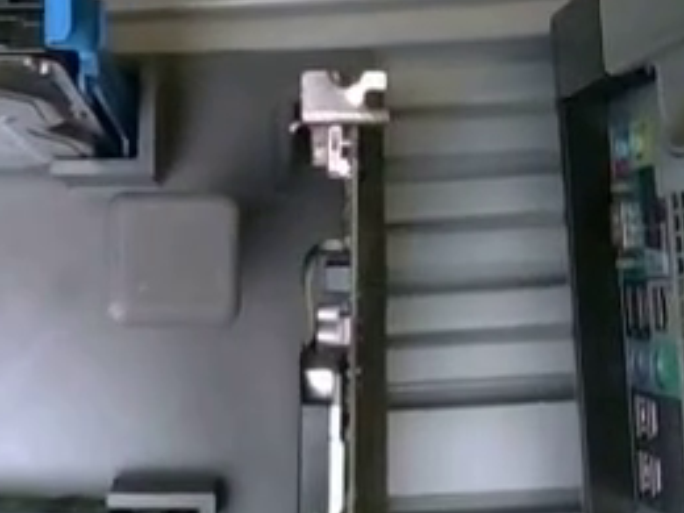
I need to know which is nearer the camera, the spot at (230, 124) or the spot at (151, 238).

the spot at (151, 238)

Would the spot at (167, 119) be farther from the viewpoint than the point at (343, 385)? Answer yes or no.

yes

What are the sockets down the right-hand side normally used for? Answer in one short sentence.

They are normally used for plugging cables and other devices into a computer.

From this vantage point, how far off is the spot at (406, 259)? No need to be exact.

about 37 cm

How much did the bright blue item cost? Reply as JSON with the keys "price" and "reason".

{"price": null, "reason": "The photo doesn't show what it cost, so I can't tell."}

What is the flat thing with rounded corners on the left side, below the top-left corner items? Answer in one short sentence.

It is a plain grey, roughly square panel or pad with rounded corners.

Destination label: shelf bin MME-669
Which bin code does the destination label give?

Bin MME-669

